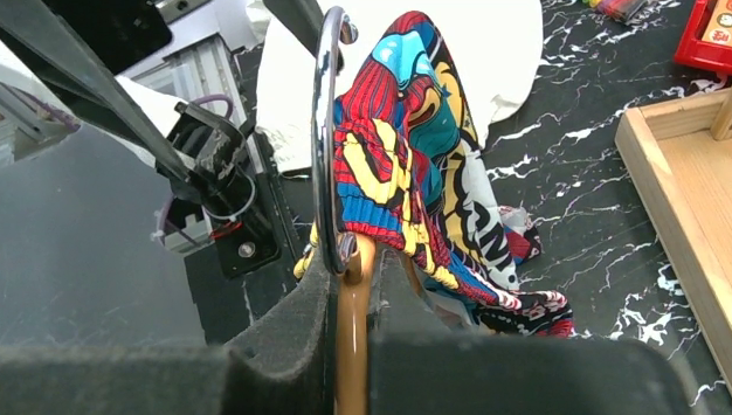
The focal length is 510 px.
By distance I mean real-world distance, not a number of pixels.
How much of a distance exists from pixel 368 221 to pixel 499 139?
482mm

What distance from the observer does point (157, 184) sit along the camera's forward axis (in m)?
0.684

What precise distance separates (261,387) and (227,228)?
1.921ft

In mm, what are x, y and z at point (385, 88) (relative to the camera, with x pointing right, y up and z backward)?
(7, 42, -177)

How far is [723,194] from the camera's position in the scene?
1.611 ft

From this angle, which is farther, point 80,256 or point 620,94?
point 80,256

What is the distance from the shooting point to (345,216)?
14.1cm

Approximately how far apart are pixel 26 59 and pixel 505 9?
0.562 metres

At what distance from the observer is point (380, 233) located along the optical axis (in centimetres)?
14.2

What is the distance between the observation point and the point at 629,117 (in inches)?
19.88

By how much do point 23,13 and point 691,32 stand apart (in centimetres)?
61.7

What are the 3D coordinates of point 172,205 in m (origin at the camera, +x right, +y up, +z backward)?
(-0.244, 0.003, -0.652)

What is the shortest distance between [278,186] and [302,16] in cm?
41.7

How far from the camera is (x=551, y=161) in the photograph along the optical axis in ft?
1.839

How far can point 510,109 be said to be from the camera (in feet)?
1.942

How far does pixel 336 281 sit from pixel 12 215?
776mm

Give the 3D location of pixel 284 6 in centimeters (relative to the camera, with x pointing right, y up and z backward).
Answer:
(-3.7, 9.2, -23.1)

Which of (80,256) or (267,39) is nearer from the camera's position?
(80,256)

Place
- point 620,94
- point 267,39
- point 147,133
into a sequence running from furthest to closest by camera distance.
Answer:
point 267,39 → point 620,94 → point 147,133

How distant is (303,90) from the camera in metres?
0.658

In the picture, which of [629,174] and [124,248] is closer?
[629,174]

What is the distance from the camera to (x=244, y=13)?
2.578 ft

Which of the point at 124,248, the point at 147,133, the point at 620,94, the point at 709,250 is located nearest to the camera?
the point at 147,133
